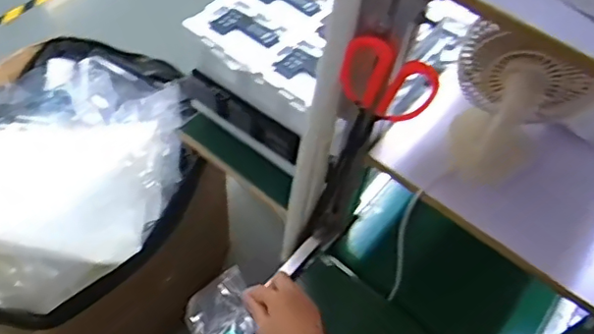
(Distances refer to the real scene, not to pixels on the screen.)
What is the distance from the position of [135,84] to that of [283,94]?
55.9 cm

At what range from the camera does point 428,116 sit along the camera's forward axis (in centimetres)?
78.3

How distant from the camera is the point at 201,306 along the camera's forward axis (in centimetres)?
71.3

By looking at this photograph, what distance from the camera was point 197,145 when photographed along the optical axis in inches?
38.06

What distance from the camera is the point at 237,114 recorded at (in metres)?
0.89

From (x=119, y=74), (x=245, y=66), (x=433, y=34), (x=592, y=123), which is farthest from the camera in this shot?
(x=119, y=74)

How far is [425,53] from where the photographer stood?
934 mm

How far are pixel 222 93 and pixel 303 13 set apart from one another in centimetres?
17.9

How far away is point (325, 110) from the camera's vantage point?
63.1cm

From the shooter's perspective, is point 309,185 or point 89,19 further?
point 89,19

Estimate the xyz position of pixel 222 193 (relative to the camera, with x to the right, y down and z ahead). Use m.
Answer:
(-0.183, 0.062, 1.363)

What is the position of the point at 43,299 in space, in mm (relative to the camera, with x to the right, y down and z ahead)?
(-422, 219, 934)

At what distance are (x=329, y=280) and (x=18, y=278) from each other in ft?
1.72

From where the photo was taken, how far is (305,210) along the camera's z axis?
32.92 inches

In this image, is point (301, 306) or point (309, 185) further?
point (309, 185)

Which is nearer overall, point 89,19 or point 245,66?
point 245,66

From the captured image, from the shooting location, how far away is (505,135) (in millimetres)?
673

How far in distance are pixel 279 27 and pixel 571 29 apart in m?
0.45

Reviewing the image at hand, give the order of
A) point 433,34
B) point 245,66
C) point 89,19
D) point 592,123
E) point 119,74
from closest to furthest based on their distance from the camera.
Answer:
1. point 592,123
2. point 245,66
3. point 433,34
4. point 119,74
5. point 89,19

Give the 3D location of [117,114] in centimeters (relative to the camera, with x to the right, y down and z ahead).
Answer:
(-38.7, -11.3, 118.8)

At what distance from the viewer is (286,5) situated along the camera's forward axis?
861 millimetres

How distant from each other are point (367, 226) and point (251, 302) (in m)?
0.26

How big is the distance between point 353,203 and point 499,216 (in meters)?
0.24
